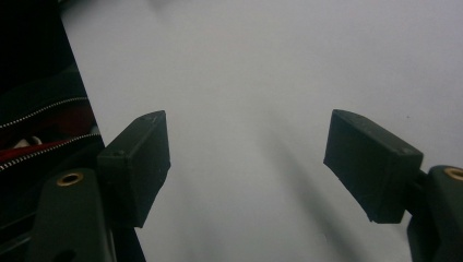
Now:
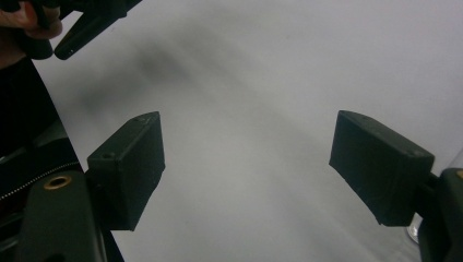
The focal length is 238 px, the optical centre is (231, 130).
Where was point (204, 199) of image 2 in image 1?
[214, 148]
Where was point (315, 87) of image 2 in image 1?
[359, 41]
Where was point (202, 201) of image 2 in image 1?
[212, 150]
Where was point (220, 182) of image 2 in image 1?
[233, 133]
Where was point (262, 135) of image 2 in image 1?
[289, 88]
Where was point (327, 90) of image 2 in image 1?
[374, 45]
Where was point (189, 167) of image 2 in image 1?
[202, 113]
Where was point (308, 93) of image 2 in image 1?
[350, 47]
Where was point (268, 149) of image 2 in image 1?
[293, 103]
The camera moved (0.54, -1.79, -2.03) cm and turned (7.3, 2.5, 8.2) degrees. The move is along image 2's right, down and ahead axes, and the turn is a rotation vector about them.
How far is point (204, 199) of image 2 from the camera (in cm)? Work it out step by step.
Same point in image 1: (214, 148)
Lens distortion: small
Without the rotation = (214, 148) rotated by (-7.3, -2.5, -8.2) degrees = (208, 182)
Disparity in y = 182 − 199 = -17 px
Pixels from centre = 182 − 130 = 52 px
Depth = (focal length × move down − pixels from centre × move ahead) / disparity = (238 × (-1.79) − 52 × (-2.03)) / (-17) = (-426.02 − (-105.56)) / (-17) = -320.46 / (-17) = 18.9 cm
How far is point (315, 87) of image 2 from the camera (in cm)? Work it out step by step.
Same point in image 1: (359, 41)
Lens distortion: small
Without the rotation = (359, 41) rotated by (-7.3, -2.5, -8.2) degrees = (330, 60)
Disparity in y = 60 − 87 = -27 px
Pixels from centre = 60 − 130 = -70 px
Depth = (focal length × move down − pixels from centre × move ahead) / disparity = (238 × (-1.79) − (-70) × (-2.03)) / (-27) = (-426.02 − 142.1) / (-27) = -568.12 / (-27) = 21.0 cm
